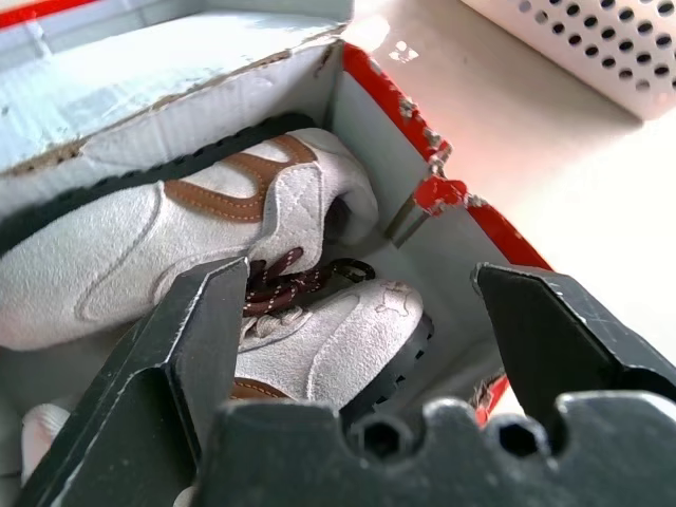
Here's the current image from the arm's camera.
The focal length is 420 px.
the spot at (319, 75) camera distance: 18.7 cm
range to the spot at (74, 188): 14.4 cm
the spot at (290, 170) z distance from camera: 16.3 cm
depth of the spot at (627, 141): 28.9 cm
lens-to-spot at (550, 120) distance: 28.1 cm
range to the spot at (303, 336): 15.4 cm
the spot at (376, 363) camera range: 14.6 cm
